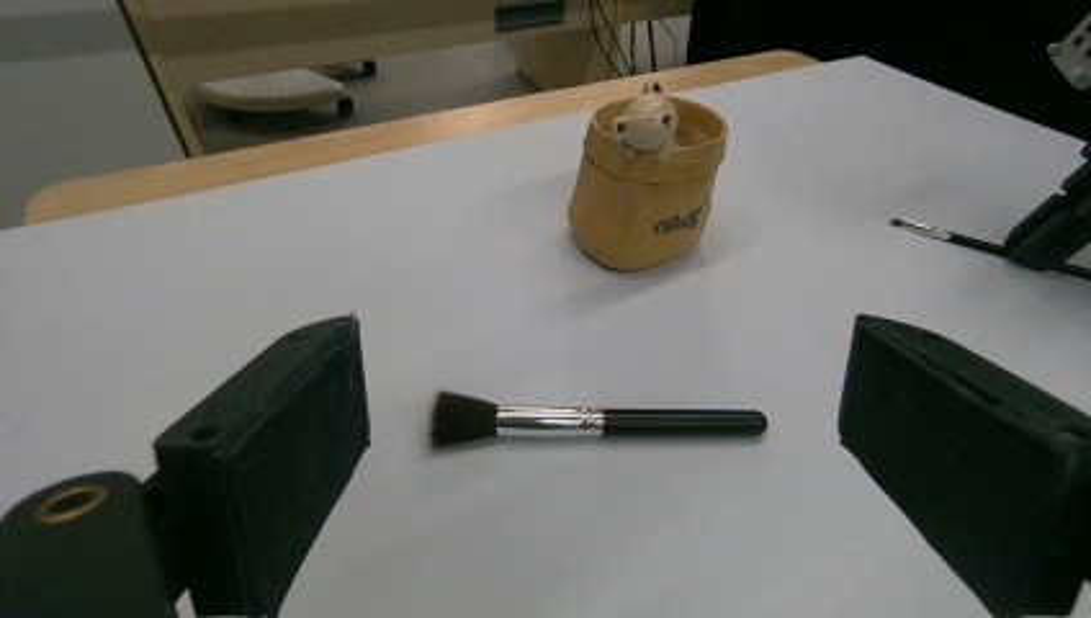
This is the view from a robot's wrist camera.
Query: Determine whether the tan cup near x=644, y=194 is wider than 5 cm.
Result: yes
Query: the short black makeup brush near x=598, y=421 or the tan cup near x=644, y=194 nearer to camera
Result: Closer: the short black makeup brush
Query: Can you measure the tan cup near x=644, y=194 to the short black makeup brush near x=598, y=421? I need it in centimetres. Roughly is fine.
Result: Roughly 12 cm.
